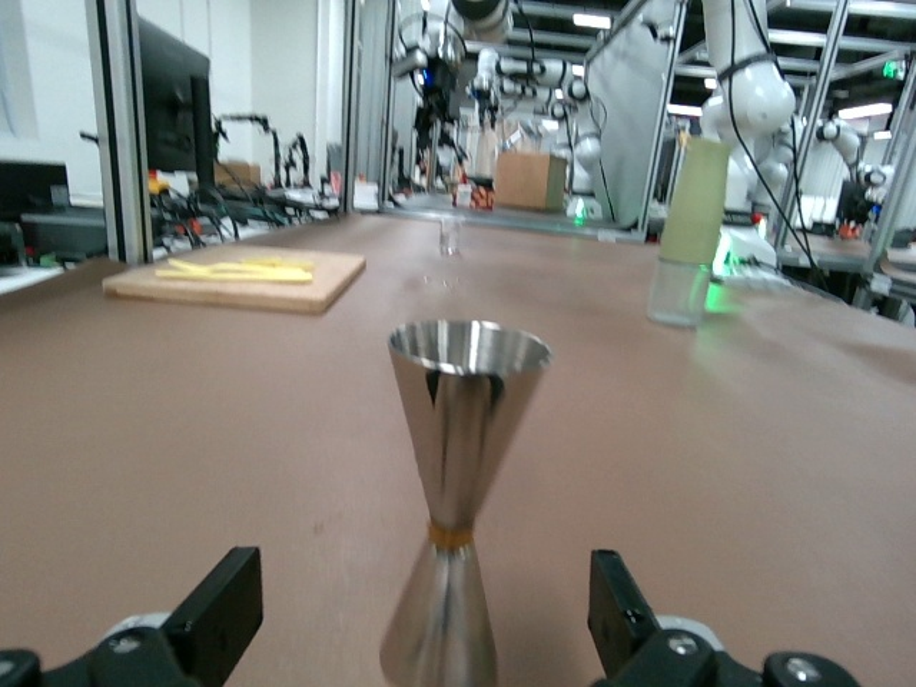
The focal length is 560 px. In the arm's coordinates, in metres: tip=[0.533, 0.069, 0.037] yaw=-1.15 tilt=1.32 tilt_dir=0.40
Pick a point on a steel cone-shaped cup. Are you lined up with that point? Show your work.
Steel cone-shaped cup: pixel (468, 375)
Spot straight below the gripper: (428, 558)
Gap right in the picture ≈ 0.007 m
Gap up in the picture ≈ 0.003 m
Picture right, in the arm's axes = (cos(yaw), sin(yaw)) = (cos(-1.15), sin(-1.15)) = (0.408, -0.913)
Picture up, in the arm's axes = (-sin(yaw), cos(yaw)) = (0.913, 0.408)
Move = gap right * picture right + gap up * picture up = 0.007 * (0.408, -0.913) + 0.003 * (0.913, 0.408) = (0.006, -0.005) m
New position = tip + move = (0.533, 0.069) + (0.006, -0.005) = (0.539, 0.064) m
Length of the move = sqrt(0.006^2 + (-0.005)^2) = 0.008 m
Lined up (within 0.02 m)? 0.008 < 0.02, so yes
